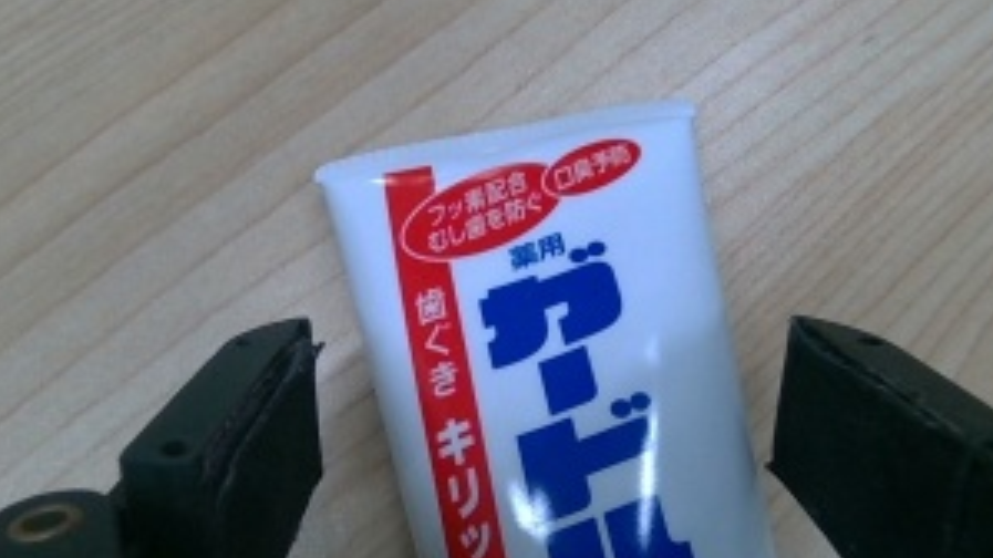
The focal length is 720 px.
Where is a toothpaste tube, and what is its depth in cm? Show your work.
Position in the image: (526, 240)
Endpoints: (399, 471), (741, 407)
Span in the image = √((741 - 399)² + (471 - 407)²) = 348 px
Actual span ≈ 4.7 cm
Distance from the camera = focal length · actual span / span in the image = 720 · 4.7 / 348 = 9.7 cm
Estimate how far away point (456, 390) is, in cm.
10.0
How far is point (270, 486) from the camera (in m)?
0.08
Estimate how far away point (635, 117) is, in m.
0.12
